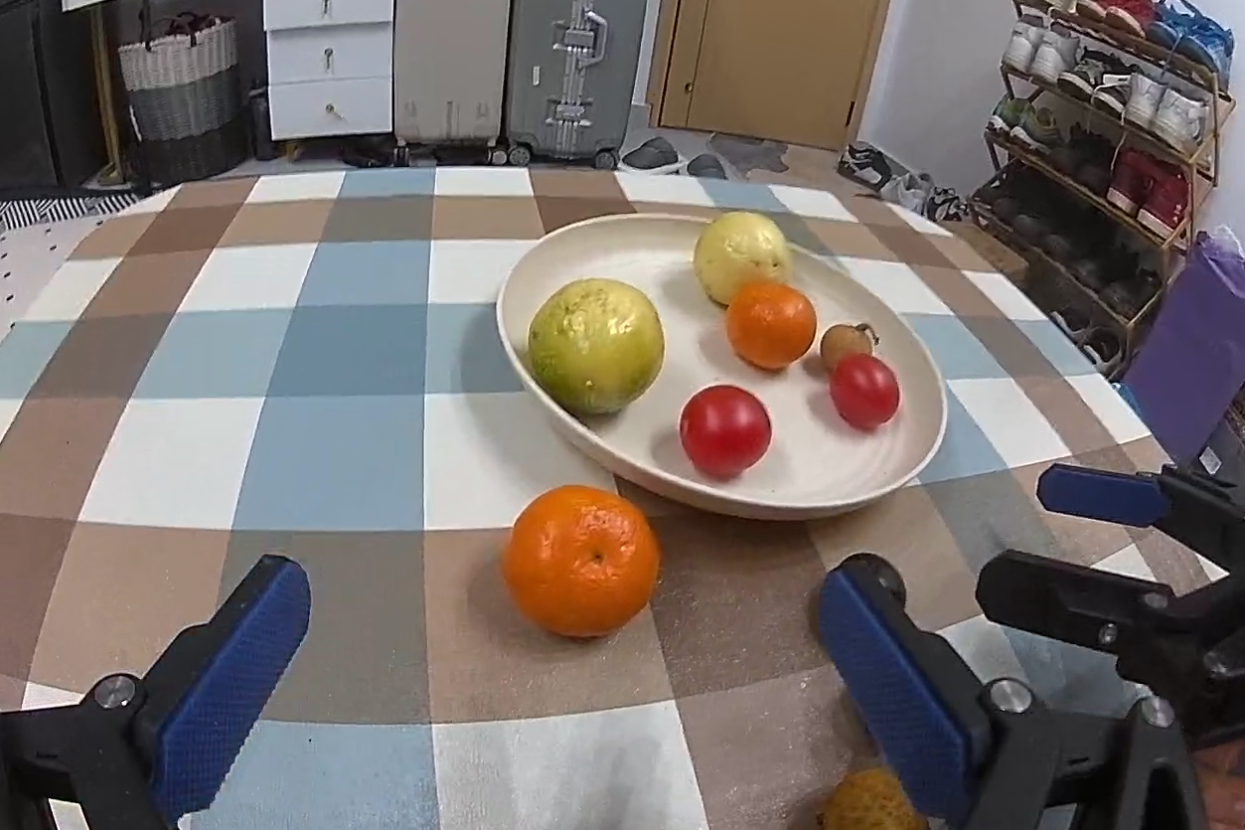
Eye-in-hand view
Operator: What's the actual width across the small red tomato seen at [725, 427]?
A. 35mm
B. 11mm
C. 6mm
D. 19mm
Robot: A. 35mm
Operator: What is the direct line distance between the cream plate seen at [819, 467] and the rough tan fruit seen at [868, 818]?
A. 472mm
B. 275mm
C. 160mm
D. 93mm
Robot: C. 160mm
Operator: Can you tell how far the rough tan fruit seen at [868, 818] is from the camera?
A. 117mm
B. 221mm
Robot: A. 117mm
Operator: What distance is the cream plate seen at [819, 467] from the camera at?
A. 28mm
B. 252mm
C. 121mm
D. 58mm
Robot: B. 252mm
